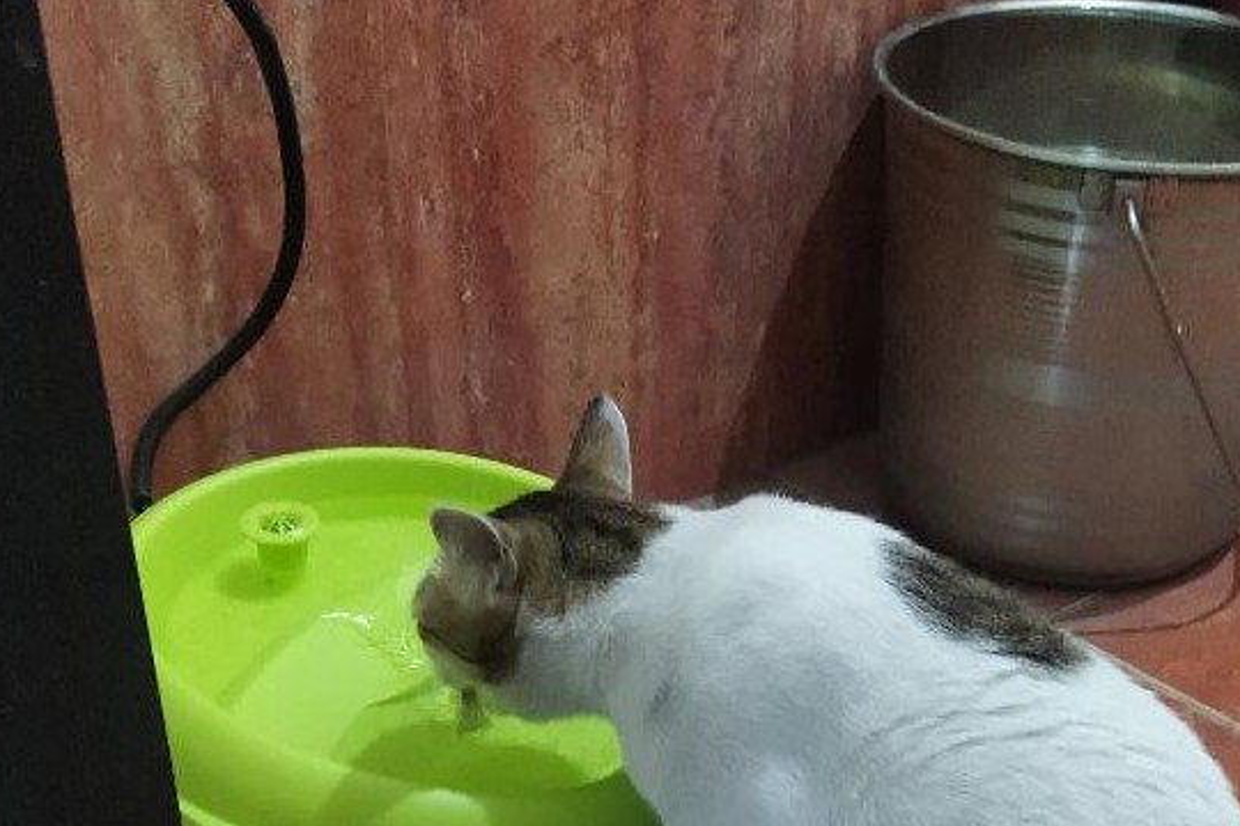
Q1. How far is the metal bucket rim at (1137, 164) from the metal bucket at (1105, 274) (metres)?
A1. 0.063 metres.

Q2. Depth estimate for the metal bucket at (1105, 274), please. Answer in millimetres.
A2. 1384 millimetres.

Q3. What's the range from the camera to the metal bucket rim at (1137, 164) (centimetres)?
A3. 134.1 centimetres.

